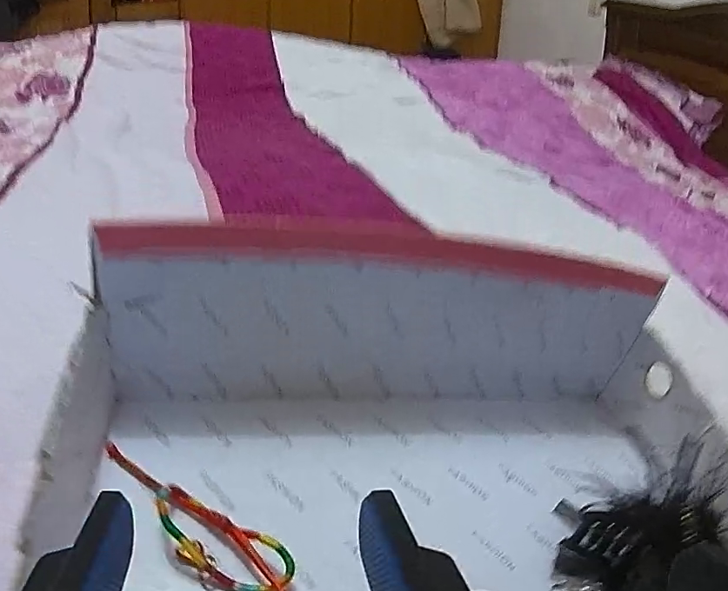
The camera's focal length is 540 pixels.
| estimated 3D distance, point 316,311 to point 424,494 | 3 inches. |
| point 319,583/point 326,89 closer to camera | Point 319,583. |
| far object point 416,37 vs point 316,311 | Point 416,37. |
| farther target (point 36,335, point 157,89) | Point 157,89. |
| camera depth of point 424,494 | 8 inches. |
